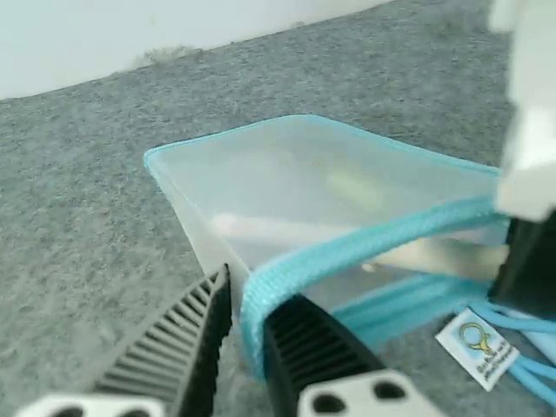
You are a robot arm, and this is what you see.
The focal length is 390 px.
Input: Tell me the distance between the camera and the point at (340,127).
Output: ~275 mm.
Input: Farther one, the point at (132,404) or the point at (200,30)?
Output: The point at (200,30).
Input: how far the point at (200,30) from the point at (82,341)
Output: ~310 mm.
